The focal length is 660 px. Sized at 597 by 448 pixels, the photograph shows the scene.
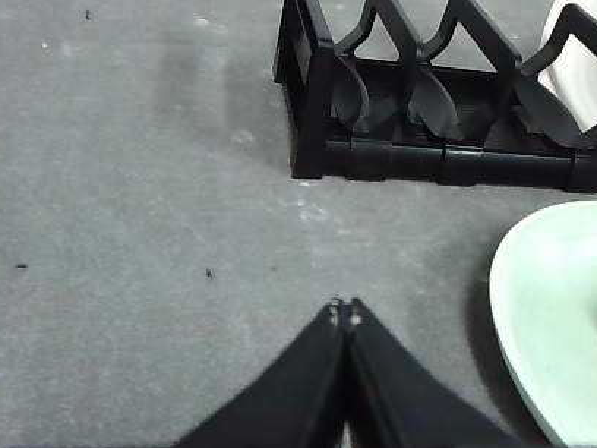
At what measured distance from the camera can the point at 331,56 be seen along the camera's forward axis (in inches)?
12.56

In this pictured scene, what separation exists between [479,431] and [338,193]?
26.6cm

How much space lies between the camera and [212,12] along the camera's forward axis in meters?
0.493

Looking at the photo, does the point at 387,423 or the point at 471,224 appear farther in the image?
the point at 471,224

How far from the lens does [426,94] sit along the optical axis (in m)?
0.394

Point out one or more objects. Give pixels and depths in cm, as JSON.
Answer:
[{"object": "plate", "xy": [569, 319], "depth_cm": 29.4}]

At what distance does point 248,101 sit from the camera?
15.75 inches

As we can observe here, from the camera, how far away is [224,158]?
1.153ft

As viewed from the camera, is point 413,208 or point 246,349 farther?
point 413,208

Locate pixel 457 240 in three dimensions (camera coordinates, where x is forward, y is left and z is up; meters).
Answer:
(0.332, -0.080, -0.009)

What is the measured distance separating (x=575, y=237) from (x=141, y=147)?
8.85 inches

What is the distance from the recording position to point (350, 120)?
367 mm

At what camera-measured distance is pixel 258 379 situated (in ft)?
0.322

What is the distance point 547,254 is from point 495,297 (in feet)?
0.216

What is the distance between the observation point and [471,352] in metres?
0.275

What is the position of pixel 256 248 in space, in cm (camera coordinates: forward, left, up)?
(30.2, 1.9, -1.1)

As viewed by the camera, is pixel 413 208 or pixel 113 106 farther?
pixel 113 106

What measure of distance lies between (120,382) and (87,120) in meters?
0.167
